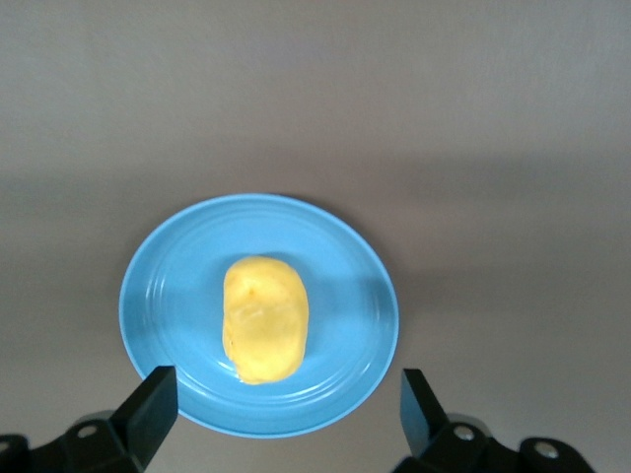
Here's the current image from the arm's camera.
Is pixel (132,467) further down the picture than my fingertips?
Yes
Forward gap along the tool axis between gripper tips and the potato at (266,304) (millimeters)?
79 millimeters
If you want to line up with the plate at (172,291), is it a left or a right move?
Left
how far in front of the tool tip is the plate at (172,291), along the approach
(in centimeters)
11.8 centimeters
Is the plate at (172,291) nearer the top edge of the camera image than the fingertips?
Yes
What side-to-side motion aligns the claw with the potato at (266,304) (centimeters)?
2.1 centimeters to the left
